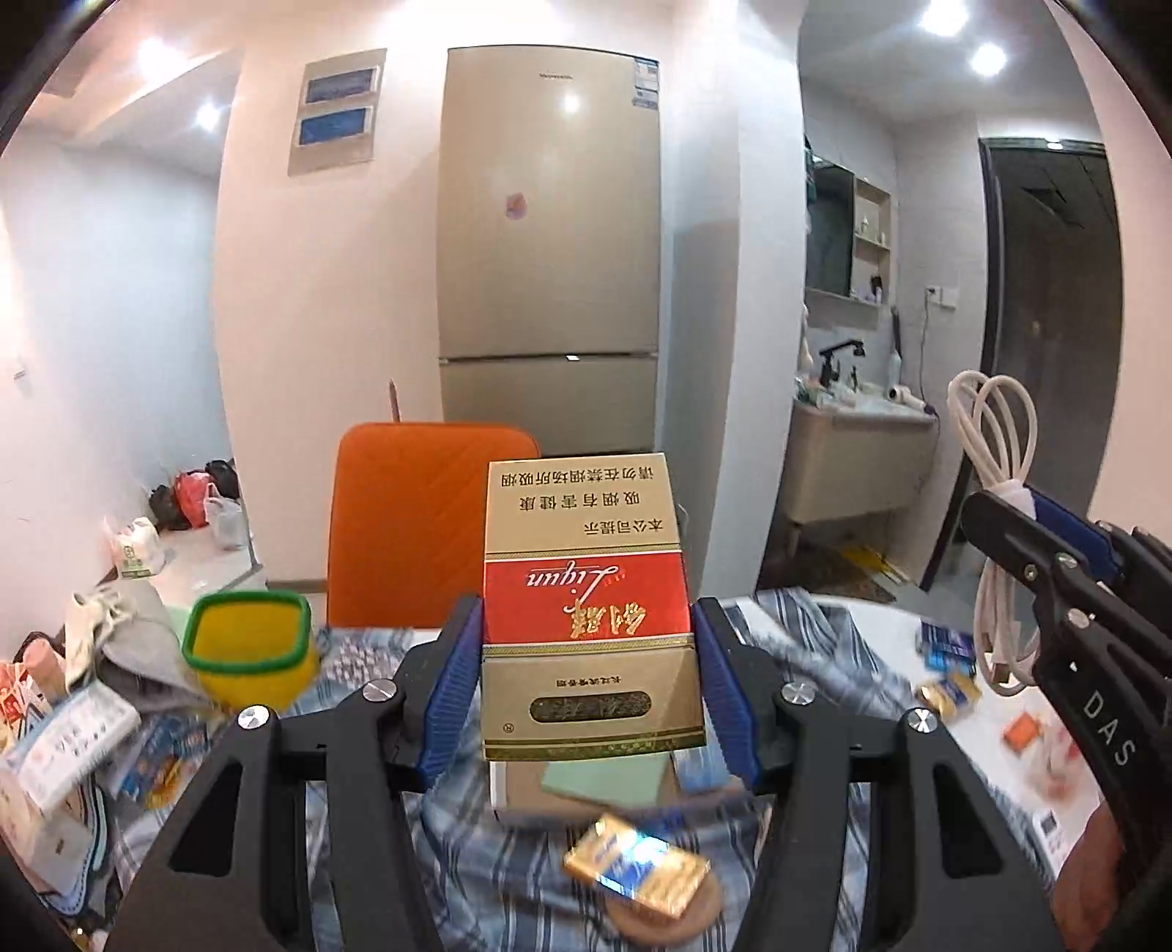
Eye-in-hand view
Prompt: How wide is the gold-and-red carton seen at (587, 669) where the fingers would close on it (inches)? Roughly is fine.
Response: 2 inches.

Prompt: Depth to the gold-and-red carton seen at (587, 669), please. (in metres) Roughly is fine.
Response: 0.11 metres.

